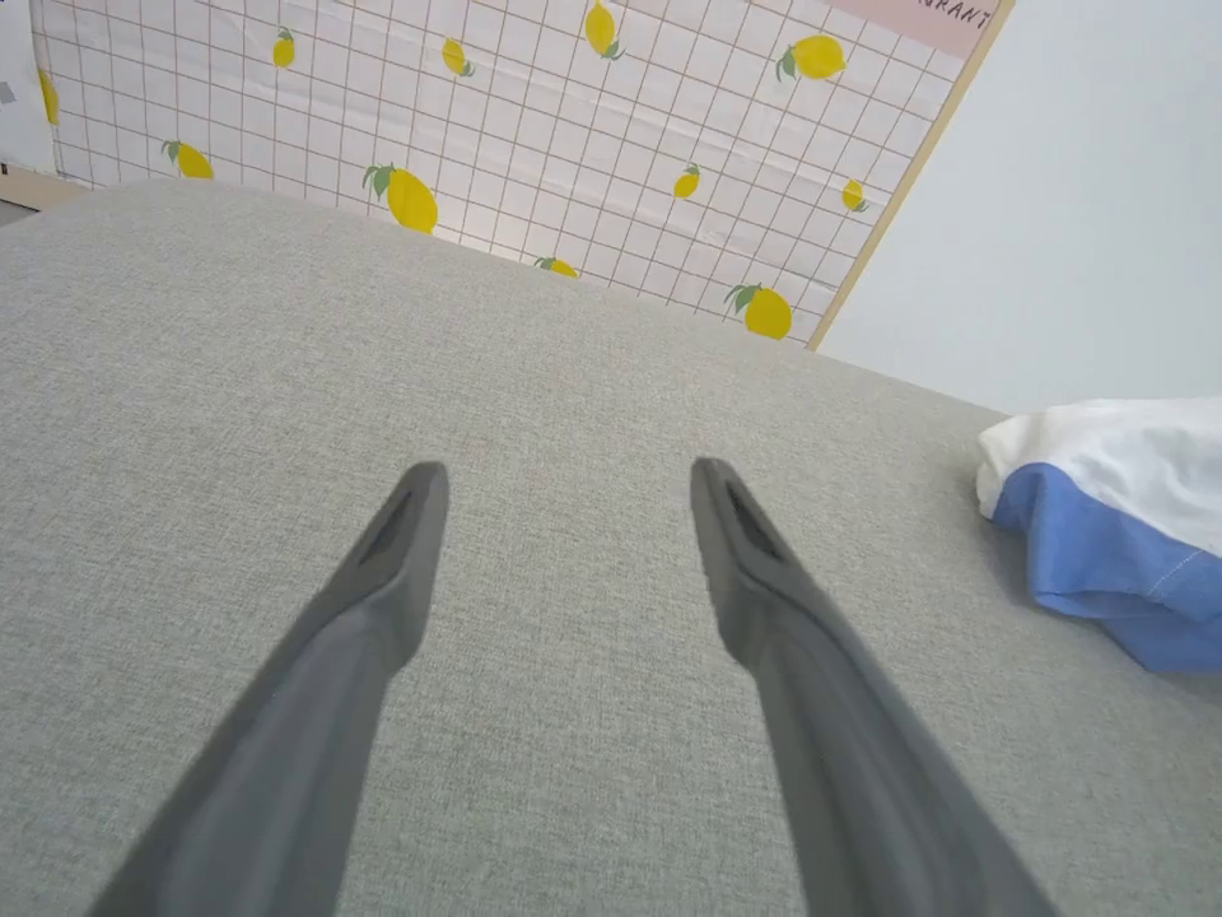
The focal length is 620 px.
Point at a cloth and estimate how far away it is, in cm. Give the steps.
Position in the image: (1184, 504)
Edges: (1172, 400), (1172, 669)
Size in pixels = 669 - 400 = 269 px
Real size: about 13.0 cm
Distance from the camera = focal length * real size / size in pixels = 620 * 13.0 / 269 = 30.0 cm
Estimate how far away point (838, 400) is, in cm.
41.8
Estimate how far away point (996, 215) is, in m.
1.030
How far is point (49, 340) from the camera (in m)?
0.268
